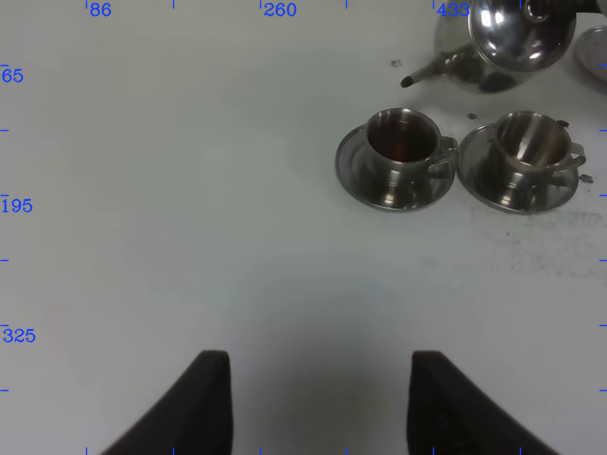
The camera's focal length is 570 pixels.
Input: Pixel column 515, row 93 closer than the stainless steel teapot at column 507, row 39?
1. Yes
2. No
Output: 2
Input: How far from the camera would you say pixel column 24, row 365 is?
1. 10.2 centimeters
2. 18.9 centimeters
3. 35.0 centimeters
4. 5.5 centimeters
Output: 3
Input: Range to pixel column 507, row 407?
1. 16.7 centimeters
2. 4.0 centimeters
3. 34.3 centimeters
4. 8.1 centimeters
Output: 3
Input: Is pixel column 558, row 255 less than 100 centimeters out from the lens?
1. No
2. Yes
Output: 2
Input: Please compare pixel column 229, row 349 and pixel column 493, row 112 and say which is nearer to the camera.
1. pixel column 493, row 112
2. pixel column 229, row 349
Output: 2
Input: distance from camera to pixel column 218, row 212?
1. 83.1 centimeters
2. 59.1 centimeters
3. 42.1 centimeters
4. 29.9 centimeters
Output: 3
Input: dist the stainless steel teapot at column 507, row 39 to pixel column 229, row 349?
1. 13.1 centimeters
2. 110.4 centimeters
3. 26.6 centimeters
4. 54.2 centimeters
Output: 3
